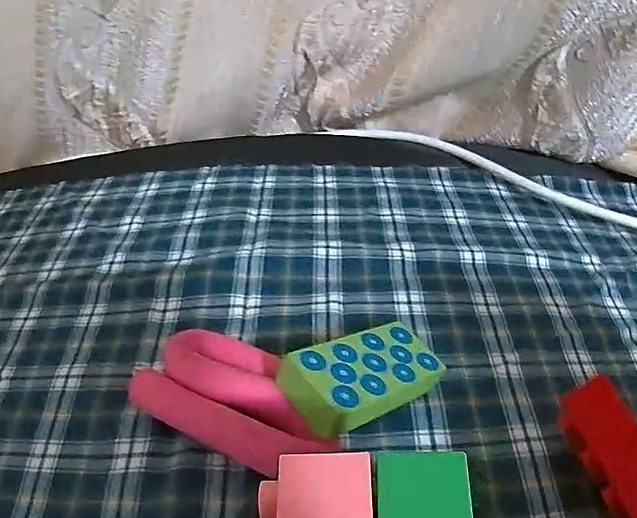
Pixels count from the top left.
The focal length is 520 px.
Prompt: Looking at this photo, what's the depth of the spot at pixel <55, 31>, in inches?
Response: ~12.0 in

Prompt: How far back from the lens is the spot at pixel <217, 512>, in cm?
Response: ~15.7 cm

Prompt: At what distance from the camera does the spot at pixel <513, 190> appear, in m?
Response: ~0.338 m

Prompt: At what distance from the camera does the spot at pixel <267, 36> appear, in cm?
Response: ~32.4 cm

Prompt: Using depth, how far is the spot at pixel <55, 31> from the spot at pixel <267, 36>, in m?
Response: ~0.146 m

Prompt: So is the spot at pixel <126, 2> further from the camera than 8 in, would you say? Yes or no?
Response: yes

